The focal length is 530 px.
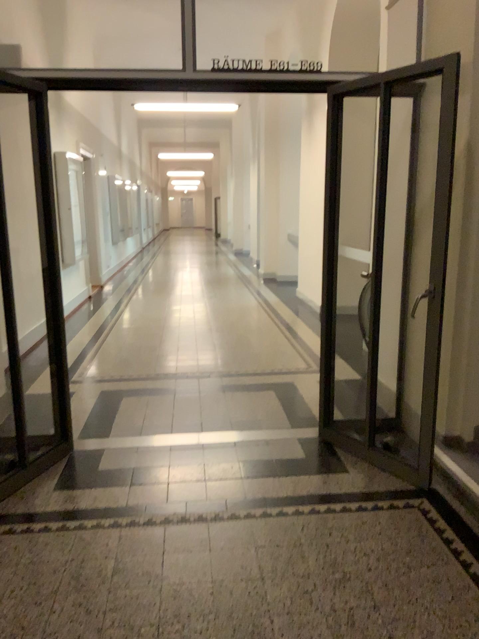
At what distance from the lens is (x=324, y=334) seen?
10.7 ft

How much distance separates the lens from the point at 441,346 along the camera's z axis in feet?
8.71

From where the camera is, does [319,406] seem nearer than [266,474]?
No

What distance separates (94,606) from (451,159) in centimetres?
239

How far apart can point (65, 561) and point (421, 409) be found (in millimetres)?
1842

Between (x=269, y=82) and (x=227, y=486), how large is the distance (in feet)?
7.36

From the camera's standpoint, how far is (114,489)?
281 centimetres

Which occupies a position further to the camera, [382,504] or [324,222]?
[324,222]

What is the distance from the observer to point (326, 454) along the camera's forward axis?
317cm

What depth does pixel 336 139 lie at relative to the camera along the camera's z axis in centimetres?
301

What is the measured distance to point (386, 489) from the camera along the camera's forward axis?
9.17ft

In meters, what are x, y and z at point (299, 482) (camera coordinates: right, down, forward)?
(0.32, 0.88, 2.88)

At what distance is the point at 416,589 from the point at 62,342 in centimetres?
218

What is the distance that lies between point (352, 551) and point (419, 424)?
88 centimetres

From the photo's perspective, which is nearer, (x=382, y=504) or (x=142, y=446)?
(x=382, y=504)

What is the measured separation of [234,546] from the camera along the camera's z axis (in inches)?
92.0

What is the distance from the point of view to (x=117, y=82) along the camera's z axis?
299 cm

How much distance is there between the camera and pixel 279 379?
4.61 m

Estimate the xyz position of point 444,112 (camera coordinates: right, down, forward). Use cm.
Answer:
(93, -93, 243)

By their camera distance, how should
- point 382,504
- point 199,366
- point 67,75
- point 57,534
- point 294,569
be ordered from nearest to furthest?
point 294,569, point 57,534, point 382,504, point 67,75, point 199,366

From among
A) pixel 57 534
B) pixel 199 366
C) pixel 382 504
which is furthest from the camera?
pixel 199 366

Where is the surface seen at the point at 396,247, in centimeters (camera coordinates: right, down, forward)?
(103, -47, 353)

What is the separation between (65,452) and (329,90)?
2.61m
